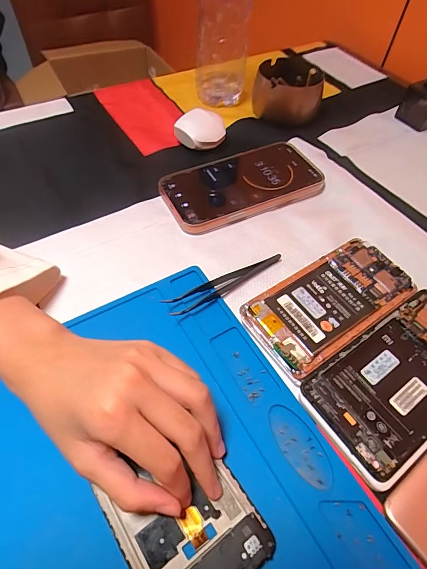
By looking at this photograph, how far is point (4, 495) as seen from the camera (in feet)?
0.68

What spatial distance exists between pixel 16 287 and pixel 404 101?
1.681 feet

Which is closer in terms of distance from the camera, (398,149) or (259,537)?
(259,537)

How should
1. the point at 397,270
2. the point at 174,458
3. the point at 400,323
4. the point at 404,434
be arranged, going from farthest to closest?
the point at 397,270 > the point at 400,323 > the point at 404,434 > the point at 174,458

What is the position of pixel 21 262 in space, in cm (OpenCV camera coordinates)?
(-15.1, -1.7, 27.5)

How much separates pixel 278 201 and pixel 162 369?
0.746 ft

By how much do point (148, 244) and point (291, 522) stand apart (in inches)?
9.33

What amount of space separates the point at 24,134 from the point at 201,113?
224mm

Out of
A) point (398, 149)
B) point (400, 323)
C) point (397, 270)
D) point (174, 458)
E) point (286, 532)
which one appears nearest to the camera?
point (174, 458)

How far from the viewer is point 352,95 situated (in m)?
0.52

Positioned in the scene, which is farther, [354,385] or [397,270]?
[397,270]

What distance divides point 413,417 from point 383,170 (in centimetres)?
28.9

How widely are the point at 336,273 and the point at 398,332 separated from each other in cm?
6.6

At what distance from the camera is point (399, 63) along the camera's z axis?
585mm

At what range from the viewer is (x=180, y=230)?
33.5cm

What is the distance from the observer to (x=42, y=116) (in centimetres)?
44.8

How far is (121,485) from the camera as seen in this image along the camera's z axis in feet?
0.61

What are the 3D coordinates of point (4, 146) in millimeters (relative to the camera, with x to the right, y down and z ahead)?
(-247, -164, 414)

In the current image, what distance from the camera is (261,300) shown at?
27.9 centimetres

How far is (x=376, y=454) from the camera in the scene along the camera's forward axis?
217 mm

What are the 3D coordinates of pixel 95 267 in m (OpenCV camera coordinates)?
(-0.103, -0.015, 0.307)

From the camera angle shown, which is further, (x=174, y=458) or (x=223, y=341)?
(x=223, y=341)

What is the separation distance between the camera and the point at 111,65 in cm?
101.2
